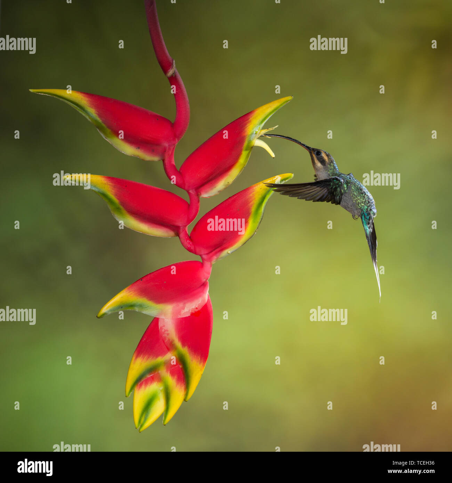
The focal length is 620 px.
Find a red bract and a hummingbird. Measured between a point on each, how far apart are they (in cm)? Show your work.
Red bract: pixel (122, 123), depth ≈ 44.4 cm
Hummingbird: pixel (334, 193), depth ≈ 45.4 cm
Offset across the image ≈ 16.0 cm
Depth offset = 45.4 − 44.4 = 1.0 cm
Distance = √(offset across the image² + depth offset²) = √(16.0² + 1.0²) = 16.0 cm
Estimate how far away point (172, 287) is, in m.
0.45
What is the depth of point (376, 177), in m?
0.55
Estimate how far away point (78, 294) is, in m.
0.54
